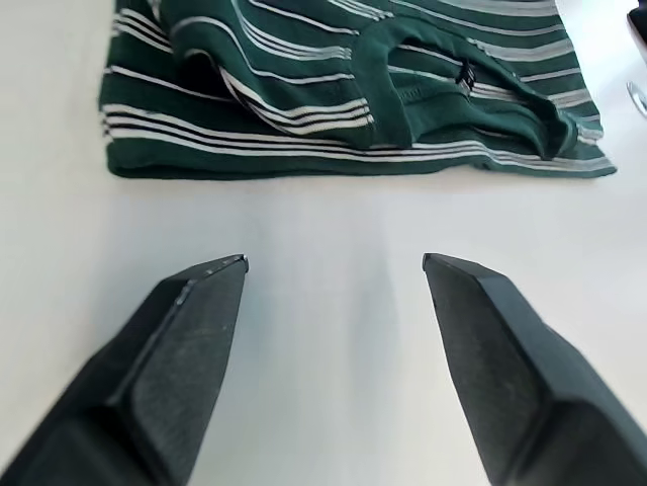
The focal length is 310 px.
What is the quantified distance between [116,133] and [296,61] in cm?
8.1

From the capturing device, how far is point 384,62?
0.520ft

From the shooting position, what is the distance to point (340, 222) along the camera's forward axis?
0.134 metres

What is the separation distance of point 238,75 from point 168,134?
34 millimetres

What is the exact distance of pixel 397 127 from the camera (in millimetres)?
149

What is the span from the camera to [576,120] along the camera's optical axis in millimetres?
238

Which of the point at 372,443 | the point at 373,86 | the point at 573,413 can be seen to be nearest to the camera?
the point at 573,413

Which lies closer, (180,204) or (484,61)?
(180,204)

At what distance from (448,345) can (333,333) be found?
45 mm

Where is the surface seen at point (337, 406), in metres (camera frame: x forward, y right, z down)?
(0.108, 0.003, 0.053)

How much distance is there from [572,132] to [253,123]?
223 mm

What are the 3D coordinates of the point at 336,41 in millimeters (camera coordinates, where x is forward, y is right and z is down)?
(154, 4, -107)

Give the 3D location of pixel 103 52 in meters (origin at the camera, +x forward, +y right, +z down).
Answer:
(0.116, -0.086, -0.078)

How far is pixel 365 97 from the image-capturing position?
0.478ft

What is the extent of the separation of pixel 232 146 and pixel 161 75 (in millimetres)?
35

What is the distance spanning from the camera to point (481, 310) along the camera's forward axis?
2.57 inches

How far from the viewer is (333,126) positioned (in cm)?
13.8

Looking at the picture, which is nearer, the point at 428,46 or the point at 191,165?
the point at 191,165

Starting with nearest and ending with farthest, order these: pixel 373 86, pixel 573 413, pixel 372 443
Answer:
pixel 573 413
pixel 372 443
pixel 373 86

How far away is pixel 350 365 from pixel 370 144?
0.327ft

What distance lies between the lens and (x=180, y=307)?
0.206 ft

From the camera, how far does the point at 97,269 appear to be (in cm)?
9.9

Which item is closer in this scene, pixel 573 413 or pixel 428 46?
pixel 573 413
